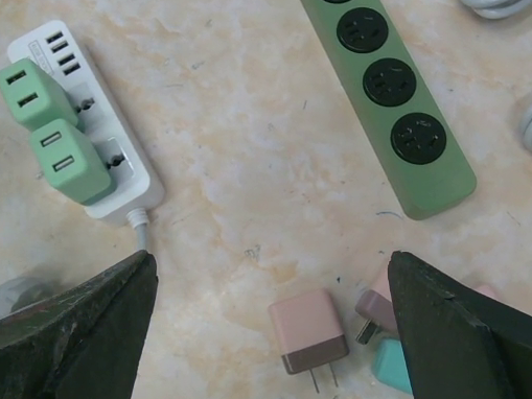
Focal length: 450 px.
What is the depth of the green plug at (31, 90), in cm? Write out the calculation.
Actual size ≈ 4.4 cm
Edges: (16, 61), (48, 122)
Size in pixels = √((48 - 16)² + (122 - 61)²) = 69 px
Depth = focal length · actual size / size in pixels = 450 · 4.4 / 69 = 28.7 cm
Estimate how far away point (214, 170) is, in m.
0.33
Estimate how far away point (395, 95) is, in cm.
31.0
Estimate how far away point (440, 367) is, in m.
0.10
